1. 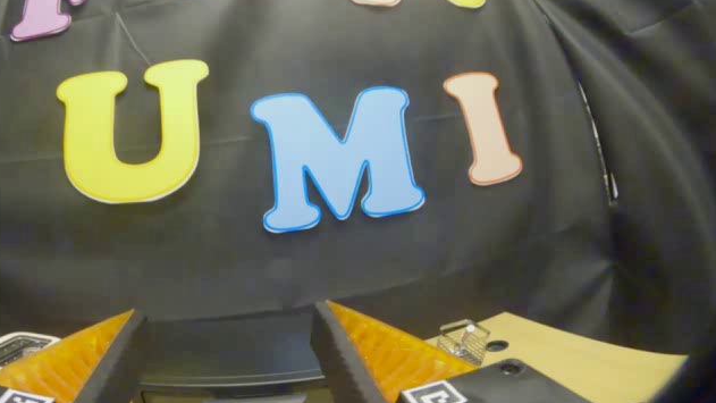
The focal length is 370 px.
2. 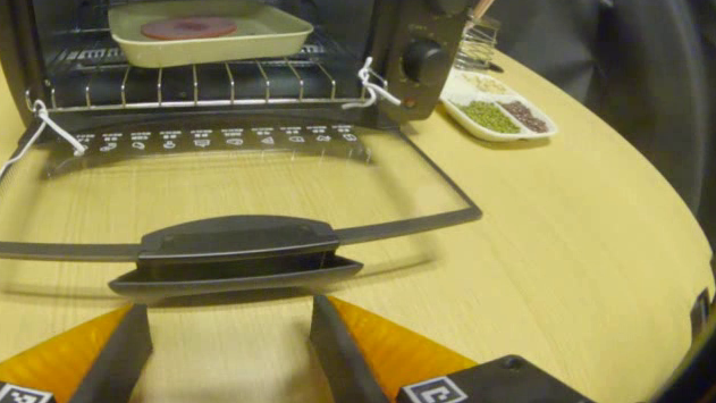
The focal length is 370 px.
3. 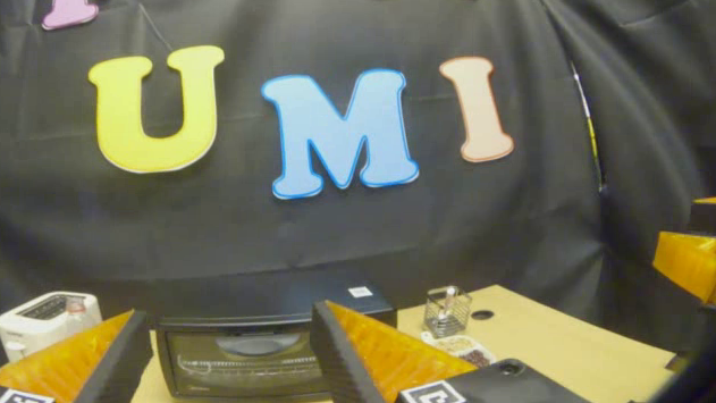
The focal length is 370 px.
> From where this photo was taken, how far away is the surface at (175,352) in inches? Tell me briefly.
Close to 18 inches.
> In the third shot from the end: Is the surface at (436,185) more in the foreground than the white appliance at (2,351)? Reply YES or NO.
NO
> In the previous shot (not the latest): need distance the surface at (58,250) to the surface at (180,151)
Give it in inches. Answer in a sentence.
The distance is about 5 inches.
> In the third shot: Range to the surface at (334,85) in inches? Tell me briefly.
34 inches or so.
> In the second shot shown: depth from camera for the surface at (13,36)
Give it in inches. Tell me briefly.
Depth: 5 inches.
